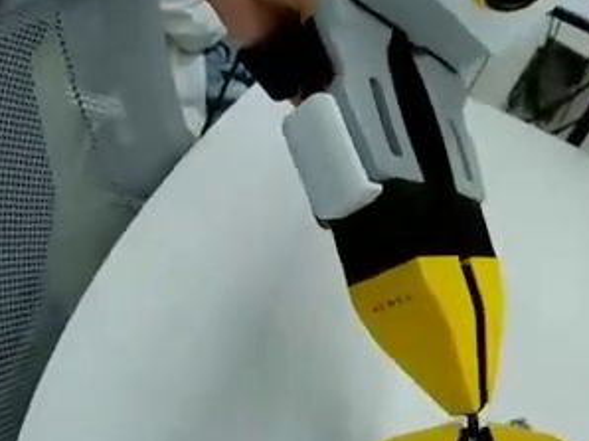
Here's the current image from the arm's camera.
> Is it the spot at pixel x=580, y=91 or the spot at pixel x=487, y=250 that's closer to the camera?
Between the spot at pixel x=580, y=91 and the spot at pixel x=487, y=250, the one more in the foreground is the spot at pixel x=487, y=250.
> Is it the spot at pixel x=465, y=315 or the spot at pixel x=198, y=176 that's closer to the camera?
Between the spot at pixel x=465, y=315 and the spot at pixel x=198, y=176, the one more in the foreground is the spot at pixel x=465, y=315.
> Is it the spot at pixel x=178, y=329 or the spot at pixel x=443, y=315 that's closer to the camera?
Between the spot at pixel x=178, y=329 and the spot at pixel x=443, y=315, the one more in the foreground is the spot at pixel x=443, y=315.
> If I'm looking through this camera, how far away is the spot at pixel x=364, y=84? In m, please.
Seen from the camera, the spot at pixel x=364, y=84 lies at a depth of 0.110 metres.
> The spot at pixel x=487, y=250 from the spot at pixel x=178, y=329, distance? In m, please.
The spot at pixel x=178, y=329 lies at a distance from the spot at pixel x=487, y=250 of about 0.173 metres.
